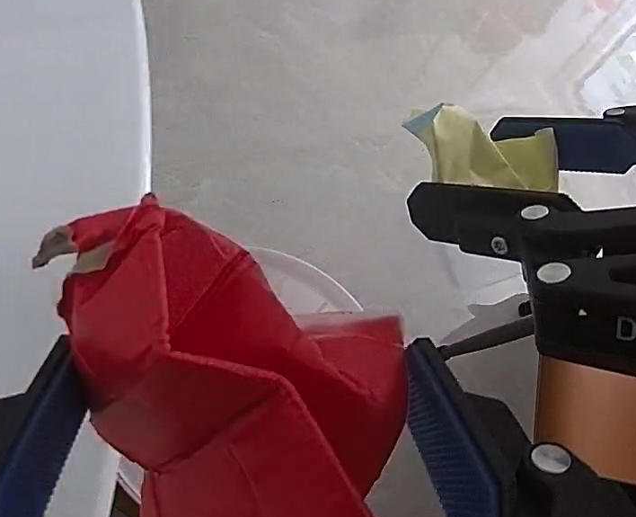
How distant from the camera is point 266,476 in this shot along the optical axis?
0.314 feet

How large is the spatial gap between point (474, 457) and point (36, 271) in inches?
7.52

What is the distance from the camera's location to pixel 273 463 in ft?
0.312

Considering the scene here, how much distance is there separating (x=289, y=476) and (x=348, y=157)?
1153 millimetres

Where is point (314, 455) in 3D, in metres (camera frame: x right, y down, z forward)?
(0.000, 0.034, 0.092)

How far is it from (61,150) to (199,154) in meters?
0.897

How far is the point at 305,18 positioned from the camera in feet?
4.390

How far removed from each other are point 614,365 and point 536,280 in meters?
0.024

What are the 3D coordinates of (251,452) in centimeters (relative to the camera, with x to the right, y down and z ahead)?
(-1.1, 3.6, 9.7)

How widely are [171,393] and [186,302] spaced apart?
1.7 centimetres

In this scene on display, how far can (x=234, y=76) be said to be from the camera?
1.199 m

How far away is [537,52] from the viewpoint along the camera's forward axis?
5.337 ft

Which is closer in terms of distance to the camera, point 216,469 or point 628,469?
point 216,469

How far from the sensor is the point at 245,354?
0.319ft

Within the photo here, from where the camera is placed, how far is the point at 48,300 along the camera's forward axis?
20.6 centimetres

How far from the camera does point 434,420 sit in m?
0.103

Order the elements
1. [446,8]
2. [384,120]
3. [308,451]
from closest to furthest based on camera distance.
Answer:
1. [308,451]
2. [384,120]
3. [446,8]

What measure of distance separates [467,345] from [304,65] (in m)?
0.751

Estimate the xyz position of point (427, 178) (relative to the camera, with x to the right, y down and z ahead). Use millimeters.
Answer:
(256, -182, 1257)

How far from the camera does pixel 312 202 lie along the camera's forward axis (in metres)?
1.143

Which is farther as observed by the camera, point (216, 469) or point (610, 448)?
point (610, 448)

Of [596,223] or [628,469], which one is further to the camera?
[628,469]

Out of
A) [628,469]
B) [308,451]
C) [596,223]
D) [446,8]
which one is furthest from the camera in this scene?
[446,8]
